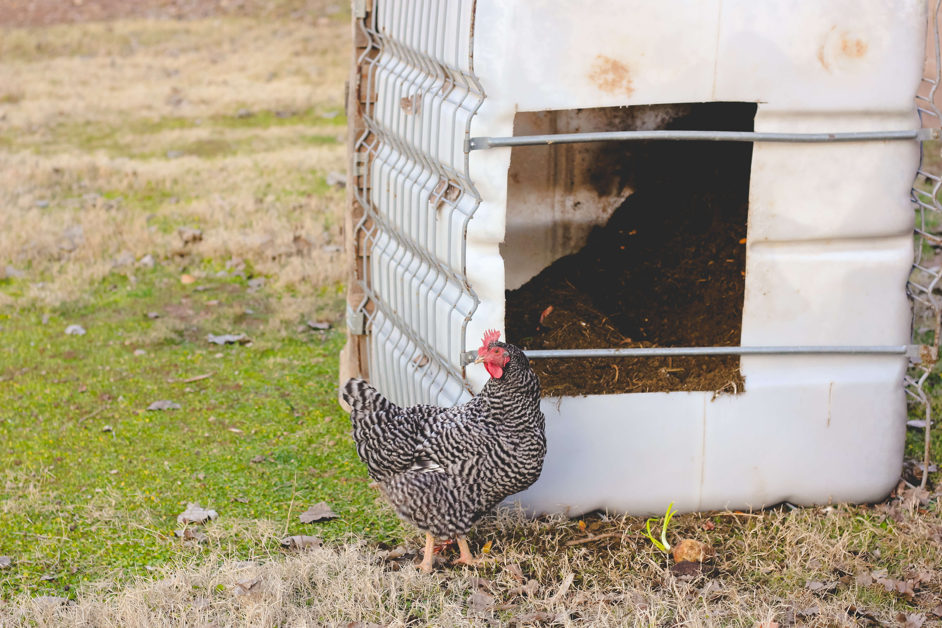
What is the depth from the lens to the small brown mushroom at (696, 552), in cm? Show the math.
Opposite edges: (672, 551), (714, 550)
Actual span across the view ~ 17.9 cm
Span in pixels = sqrt((714 - 672)**2 + (551 - 550)**2) = 42 px
Focal length ~ 1790 px
Depth = focal length * actual span / span in pixels = 1790 * 17.9 / 42 = 762.9 cm
